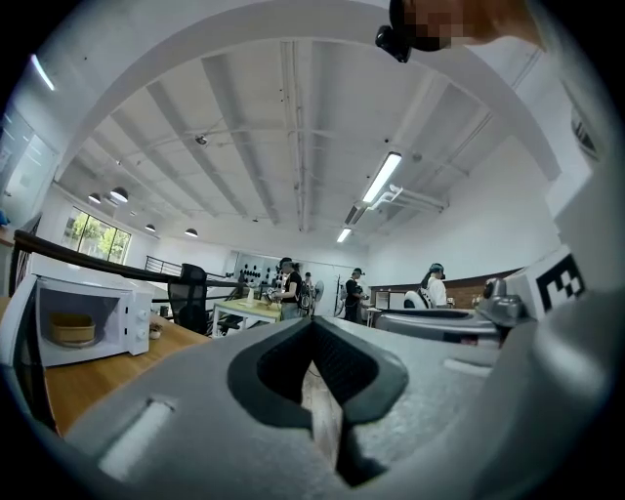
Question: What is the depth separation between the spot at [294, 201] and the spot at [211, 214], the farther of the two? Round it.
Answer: about 1.0 m

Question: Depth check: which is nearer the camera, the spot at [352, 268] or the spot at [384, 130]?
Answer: the spot at [384, 130]

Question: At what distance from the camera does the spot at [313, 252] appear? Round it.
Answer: about 5.7 m

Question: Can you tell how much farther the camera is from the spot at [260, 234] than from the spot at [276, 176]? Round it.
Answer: about 2.4 m

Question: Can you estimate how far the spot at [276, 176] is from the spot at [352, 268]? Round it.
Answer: about 4.2 m

